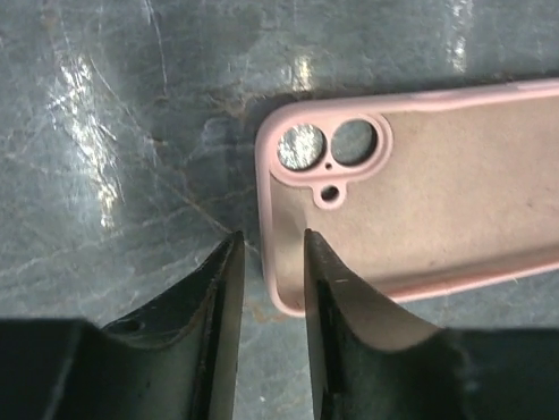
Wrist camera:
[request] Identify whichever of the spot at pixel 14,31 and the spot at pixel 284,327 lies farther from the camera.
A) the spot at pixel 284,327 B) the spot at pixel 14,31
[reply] A) the spot at pixel 284,327
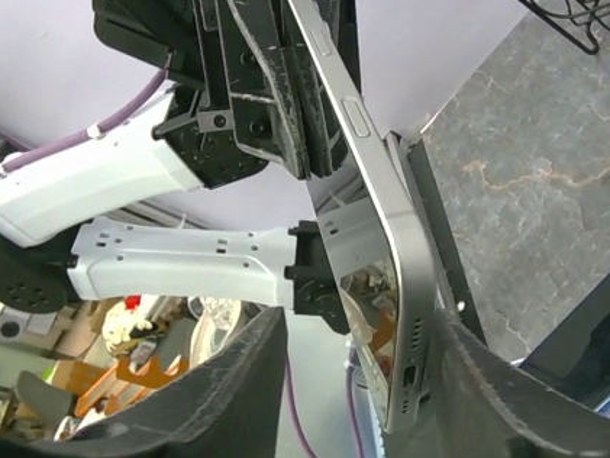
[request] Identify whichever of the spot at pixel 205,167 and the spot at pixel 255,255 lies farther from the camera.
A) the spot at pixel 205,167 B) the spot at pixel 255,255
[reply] B) the spot at pixel 255,255
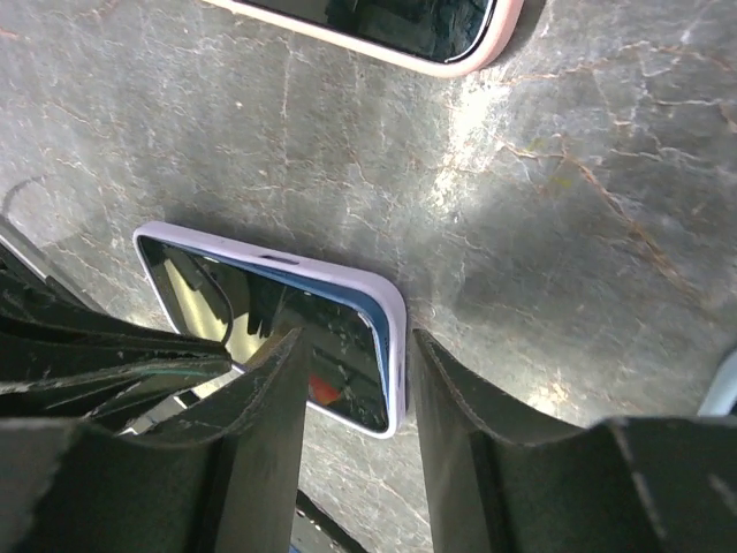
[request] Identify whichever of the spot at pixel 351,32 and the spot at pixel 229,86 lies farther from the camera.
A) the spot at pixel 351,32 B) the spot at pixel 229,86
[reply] B) the spot at pixel 229,86
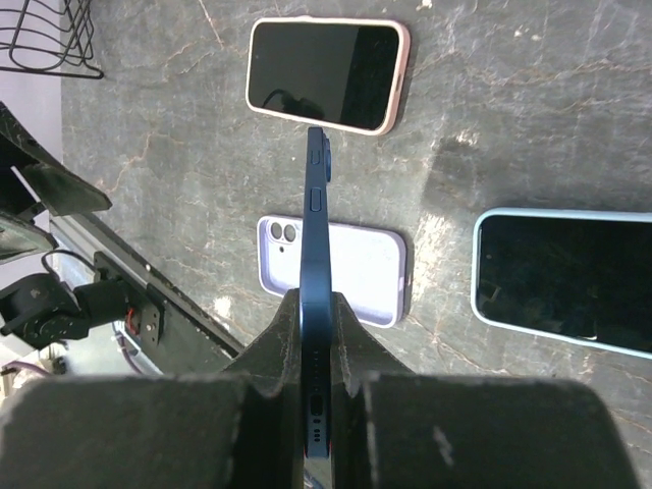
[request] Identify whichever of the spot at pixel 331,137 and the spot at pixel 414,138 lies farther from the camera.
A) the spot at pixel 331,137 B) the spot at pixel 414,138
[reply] A) the spot at pixel 331,137
